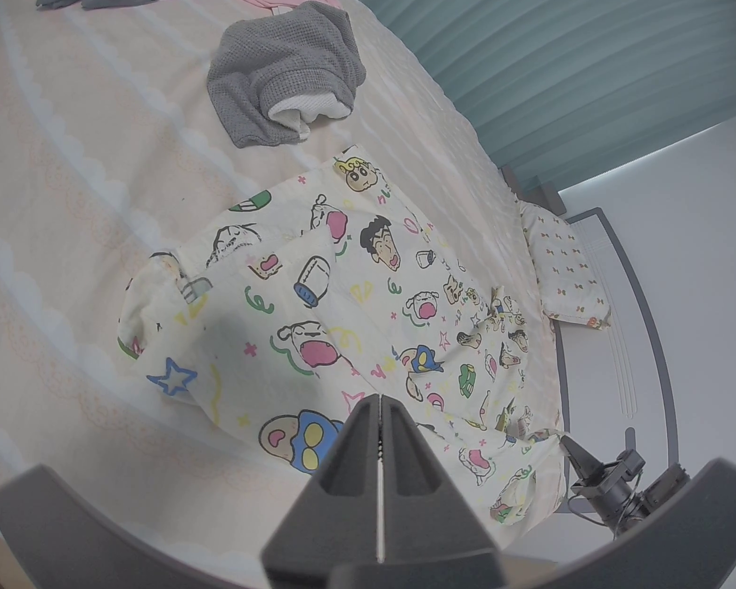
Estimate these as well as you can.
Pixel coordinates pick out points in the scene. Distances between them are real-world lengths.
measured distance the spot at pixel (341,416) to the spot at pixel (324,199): 17.7 cm
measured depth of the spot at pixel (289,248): 16.9 cm
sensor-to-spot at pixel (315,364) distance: 15.7 cm
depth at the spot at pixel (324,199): 21.0 cm
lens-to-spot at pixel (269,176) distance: 18.3 cm
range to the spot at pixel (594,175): 111.0 cm
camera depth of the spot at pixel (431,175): 40.5 cm
